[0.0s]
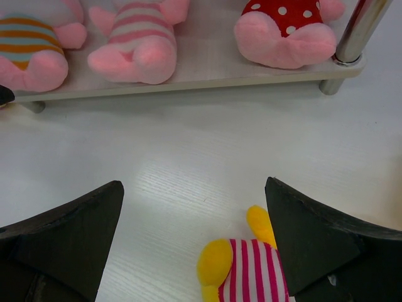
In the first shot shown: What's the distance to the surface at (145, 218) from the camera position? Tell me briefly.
Maybe 0.324 m.
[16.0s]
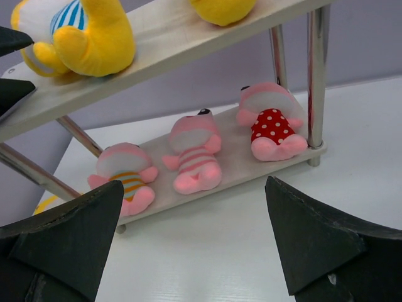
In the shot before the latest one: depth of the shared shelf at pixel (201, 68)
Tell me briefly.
Around 0.301 m.
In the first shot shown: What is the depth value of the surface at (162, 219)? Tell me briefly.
The depth is 0.320 m.
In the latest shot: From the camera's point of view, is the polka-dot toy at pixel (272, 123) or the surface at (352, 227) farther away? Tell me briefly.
The polka-dot toy at pixel (272, 123) is the farther one.
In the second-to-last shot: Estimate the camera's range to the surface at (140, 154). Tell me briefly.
I'd say 0.354 m.
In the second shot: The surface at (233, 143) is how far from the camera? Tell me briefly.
I'd estimate 0.535 m.
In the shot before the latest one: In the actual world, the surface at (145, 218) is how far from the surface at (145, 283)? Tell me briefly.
Somewhere around 0.077 m.
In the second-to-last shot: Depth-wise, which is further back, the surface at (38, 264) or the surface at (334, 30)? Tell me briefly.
The farther one is the surface at (334, 30).
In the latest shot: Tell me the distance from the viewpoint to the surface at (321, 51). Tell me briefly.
It's 0.315 m away.
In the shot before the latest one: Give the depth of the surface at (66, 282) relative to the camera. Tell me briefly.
Estimated at 0.087 m.
